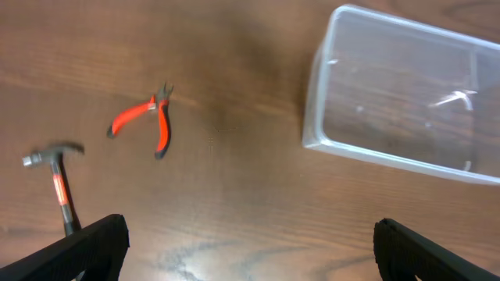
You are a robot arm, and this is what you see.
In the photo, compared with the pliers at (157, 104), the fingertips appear lower.
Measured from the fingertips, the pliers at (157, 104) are 317 mm away.
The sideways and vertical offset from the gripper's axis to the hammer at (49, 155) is 266 mm to the left and 91 mm down.
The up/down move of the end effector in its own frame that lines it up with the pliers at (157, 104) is 42 mm down.
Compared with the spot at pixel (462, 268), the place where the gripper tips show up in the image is higher.
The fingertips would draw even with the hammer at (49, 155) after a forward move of 217 mm.
